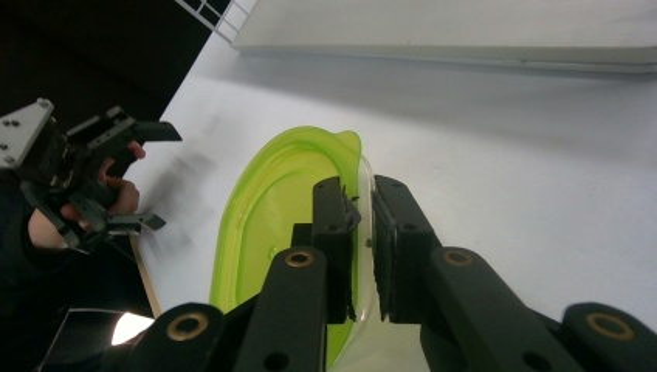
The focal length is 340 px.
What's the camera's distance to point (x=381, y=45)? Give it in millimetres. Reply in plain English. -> 219 millimetres or so.
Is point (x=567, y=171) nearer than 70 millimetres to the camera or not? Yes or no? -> No.
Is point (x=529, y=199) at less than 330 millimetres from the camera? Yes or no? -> Yes.
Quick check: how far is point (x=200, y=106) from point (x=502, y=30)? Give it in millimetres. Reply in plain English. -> Roughly 365 millimetres.
